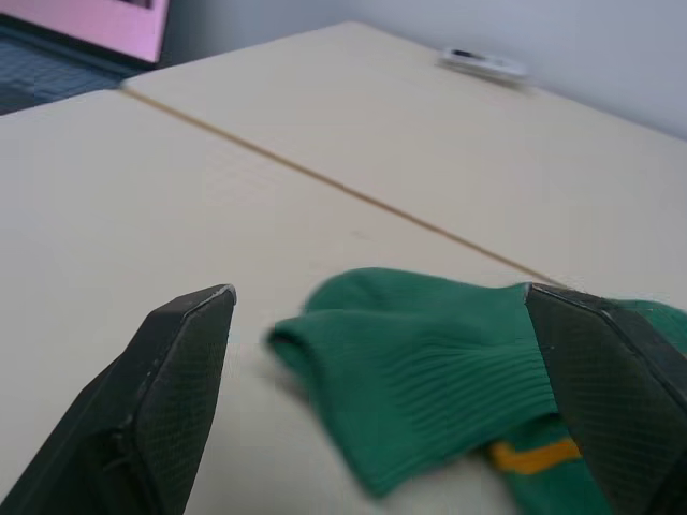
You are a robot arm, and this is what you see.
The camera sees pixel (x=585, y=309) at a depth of 7.6 cm.
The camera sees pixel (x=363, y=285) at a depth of 18.9 cm.
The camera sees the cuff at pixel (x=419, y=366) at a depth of 14.5 cm.
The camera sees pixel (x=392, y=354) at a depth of 14.8 cm.
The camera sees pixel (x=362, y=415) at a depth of 13.7 cm.
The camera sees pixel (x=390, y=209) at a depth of 28.4 cm.
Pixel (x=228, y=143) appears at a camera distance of 30.5 cm.
